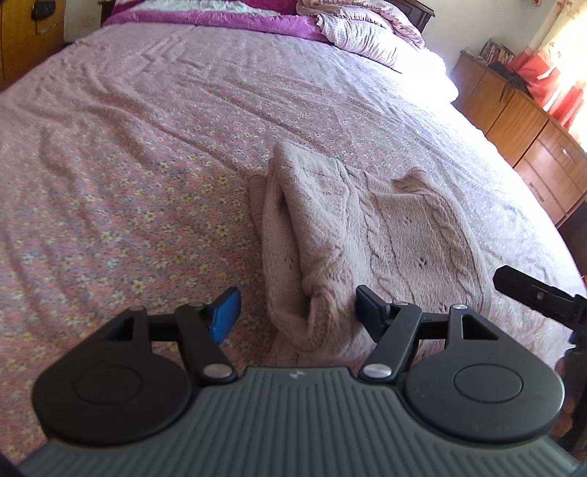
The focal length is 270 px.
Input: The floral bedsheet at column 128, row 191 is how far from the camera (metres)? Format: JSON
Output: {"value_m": 0.222}
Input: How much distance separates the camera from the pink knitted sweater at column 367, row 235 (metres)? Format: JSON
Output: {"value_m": 0.208}
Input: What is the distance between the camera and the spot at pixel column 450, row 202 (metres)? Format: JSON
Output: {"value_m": 0.253}
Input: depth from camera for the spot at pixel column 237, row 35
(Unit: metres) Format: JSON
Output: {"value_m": 0.805}
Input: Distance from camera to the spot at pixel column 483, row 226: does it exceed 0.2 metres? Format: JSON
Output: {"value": true}
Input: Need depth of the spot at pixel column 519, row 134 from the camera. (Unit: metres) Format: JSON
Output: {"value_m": 1.315}
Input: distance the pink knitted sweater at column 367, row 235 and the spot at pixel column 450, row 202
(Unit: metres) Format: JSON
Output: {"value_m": 0.120}
